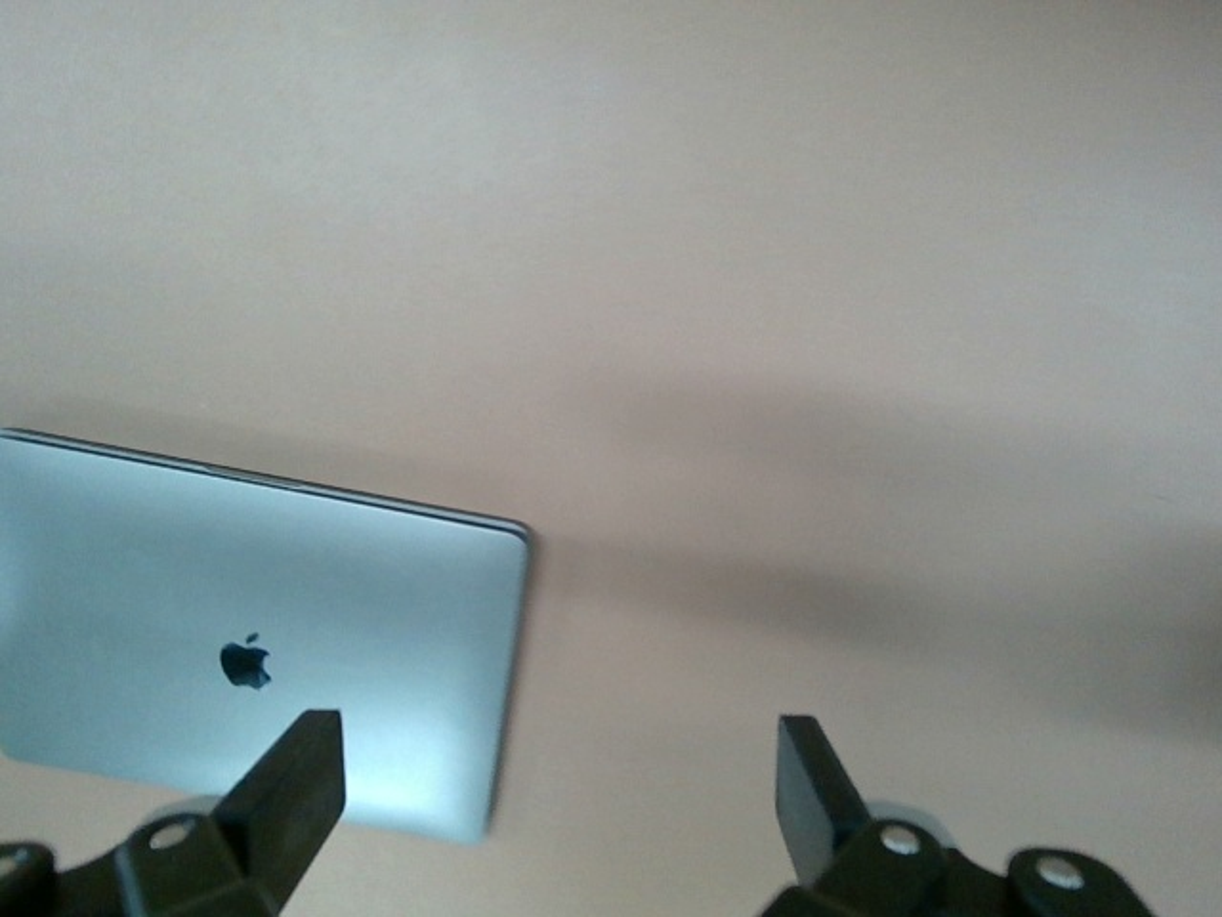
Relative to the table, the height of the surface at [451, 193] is 0 cm.
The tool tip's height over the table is 24 cm.
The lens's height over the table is 38 cm.
